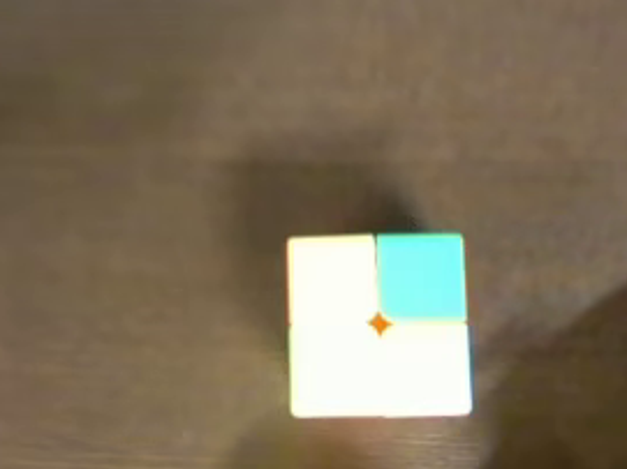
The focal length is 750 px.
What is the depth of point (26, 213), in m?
0.27
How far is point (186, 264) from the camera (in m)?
0.26
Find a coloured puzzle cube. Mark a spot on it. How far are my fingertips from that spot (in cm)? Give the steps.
Where the fingertips would meet: at (322, 459), depth ≈ 9.5 cm
Coloured puzzle cube: at (380, 324), depth ≈ 20.9 cm
Ahead = object depth - fingertip depth = 20.9 - 9.5 = 11.4 cm
Right of the fingertips ≈ 1.6 cm
Down from the fingertips ≈ 0.4 cm
Distance = √(ahead² + right² + down²) = √(11.4² + 1.6² + 0.4²) = 11.5 cm
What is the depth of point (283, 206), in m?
0.27
